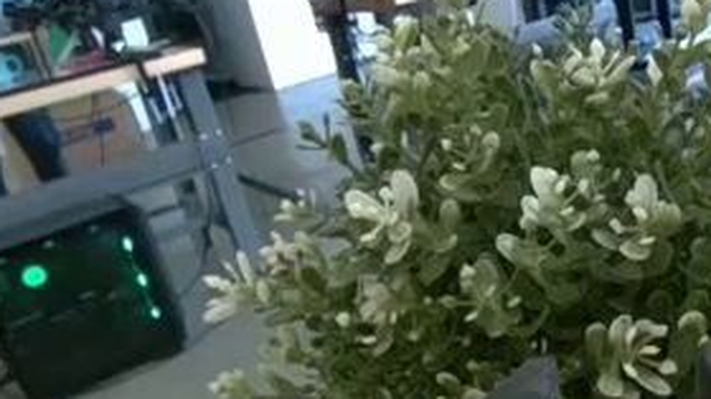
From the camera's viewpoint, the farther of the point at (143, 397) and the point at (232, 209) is the point at (232, 209).
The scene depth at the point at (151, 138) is 3.2 m.
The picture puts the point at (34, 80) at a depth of 2.9 m.
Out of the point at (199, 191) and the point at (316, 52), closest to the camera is the point at (199, 191).
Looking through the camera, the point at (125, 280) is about 2.7 m away.
